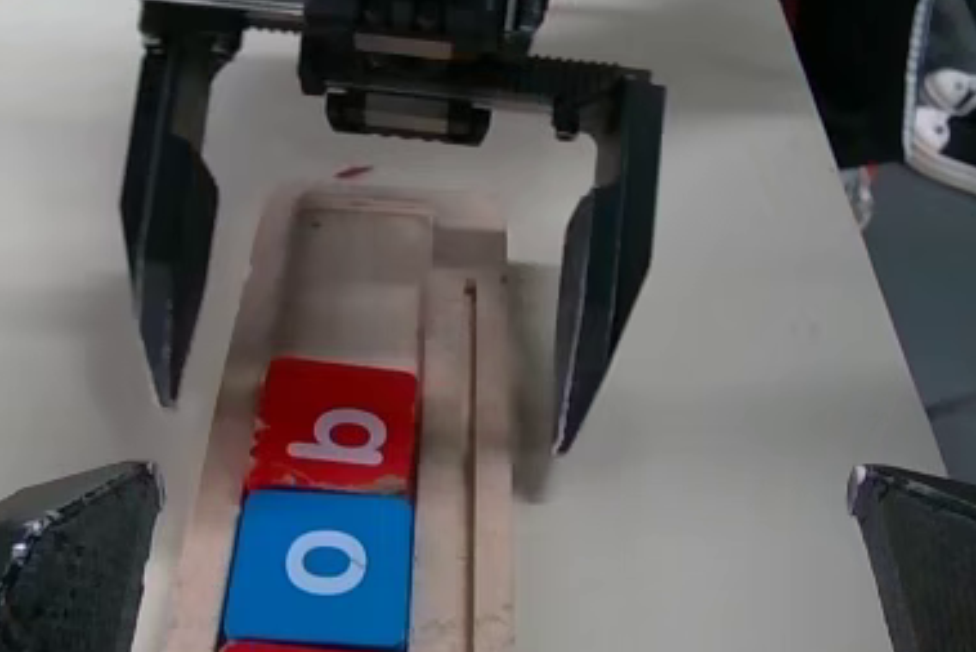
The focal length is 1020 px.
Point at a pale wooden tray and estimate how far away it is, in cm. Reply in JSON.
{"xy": [382, 279], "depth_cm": 23.7}
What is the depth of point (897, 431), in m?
0.224
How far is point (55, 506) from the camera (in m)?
0.080
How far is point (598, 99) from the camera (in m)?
0.204
